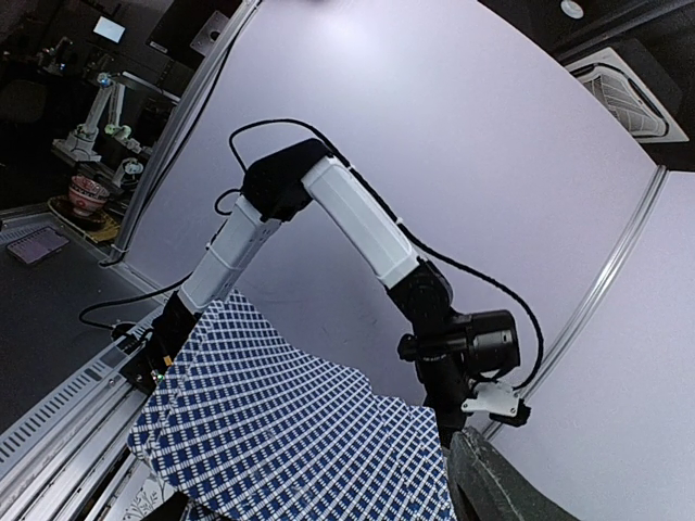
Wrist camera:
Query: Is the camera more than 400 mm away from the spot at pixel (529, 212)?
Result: Yes
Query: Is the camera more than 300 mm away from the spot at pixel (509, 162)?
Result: Yes
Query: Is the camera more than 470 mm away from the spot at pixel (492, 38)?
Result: Yes
